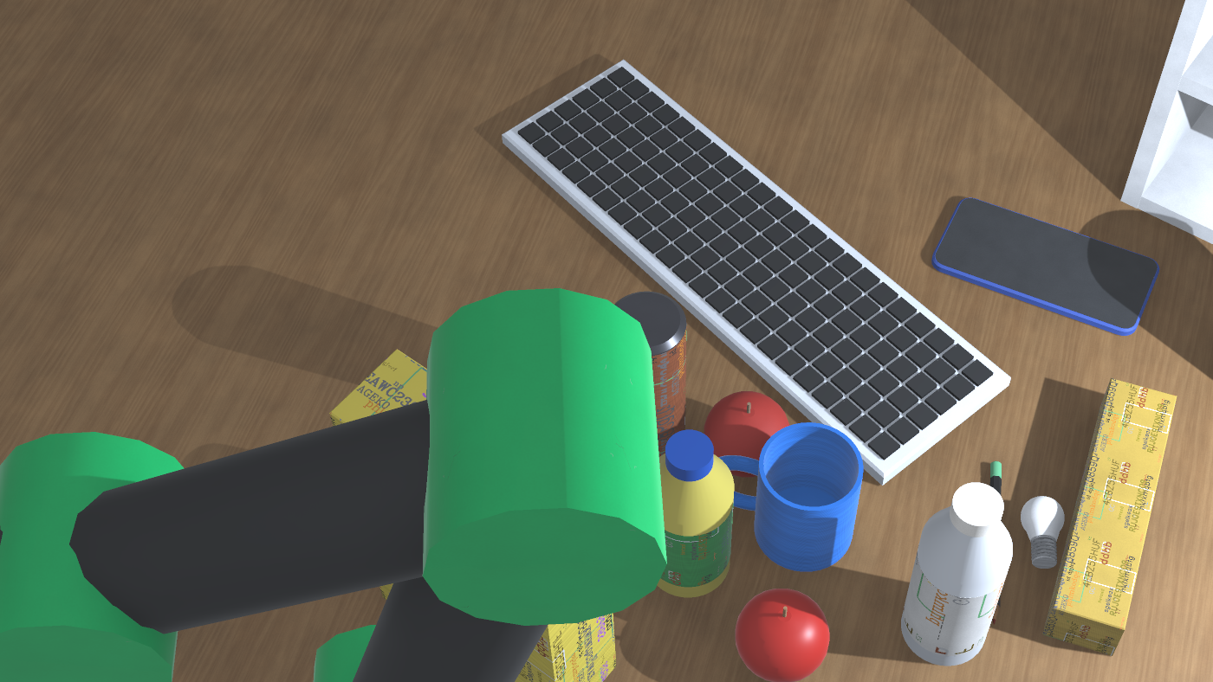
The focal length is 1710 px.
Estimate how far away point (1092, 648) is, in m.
1.12
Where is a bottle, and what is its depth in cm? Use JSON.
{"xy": [957, 577], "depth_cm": 102.8}
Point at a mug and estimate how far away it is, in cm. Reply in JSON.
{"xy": [805, 480], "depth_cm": 119.1}
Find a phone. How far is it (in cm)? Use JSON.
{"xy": [1047, 266], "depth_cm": 130.1}
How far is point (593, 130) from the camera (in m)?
1.39
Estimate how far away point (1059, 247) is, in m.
1.31
